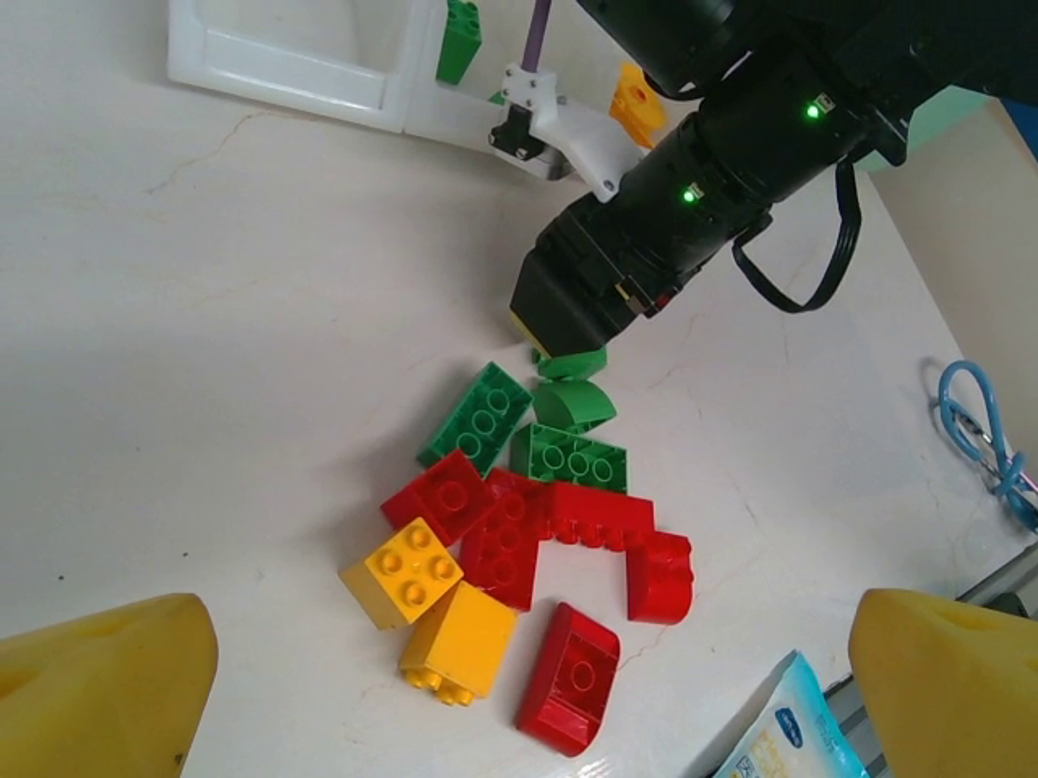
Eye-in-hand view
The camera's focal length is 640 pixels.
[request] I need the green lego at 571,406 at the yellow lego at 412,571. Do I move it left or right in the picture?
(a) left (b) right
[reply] a
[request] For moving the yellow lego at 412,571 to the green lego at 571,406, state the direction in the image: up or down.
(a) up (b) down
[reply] a
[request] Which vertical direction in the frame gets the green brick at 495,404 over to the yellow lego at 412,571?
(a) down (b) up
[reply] a
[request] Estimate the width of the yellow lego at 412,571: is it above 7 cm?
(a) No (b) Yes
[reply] a
